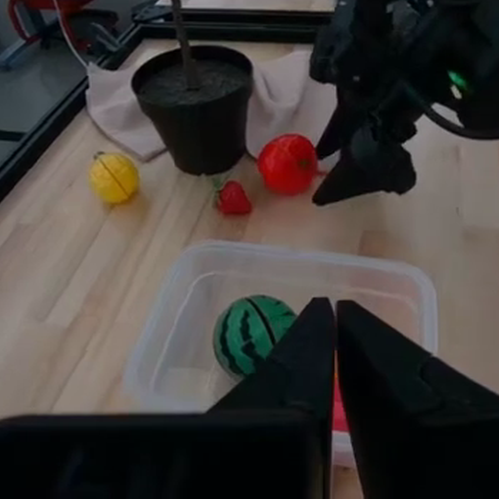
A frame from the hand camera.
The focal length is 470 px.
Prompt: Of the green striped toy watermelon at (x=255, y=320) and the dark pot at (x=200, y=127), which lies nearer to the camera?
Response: The green striped toy watermelon

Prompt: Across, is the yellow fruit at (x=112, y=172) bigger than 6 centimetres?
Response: No

